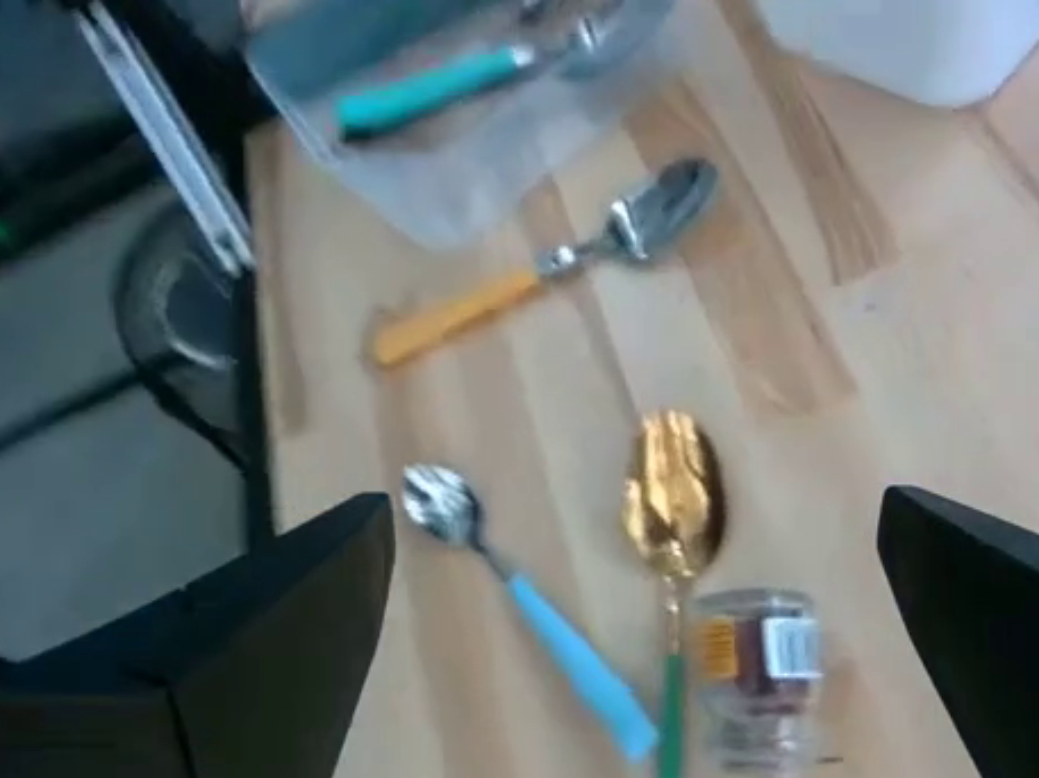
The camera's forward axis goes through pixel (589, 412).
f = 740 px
Prompt: Tell me the coordinates of the spice jar in the camera's frame of reference, where the axes are x right, y down, z forward, in millimetres.
Response: (56, 72, 237)

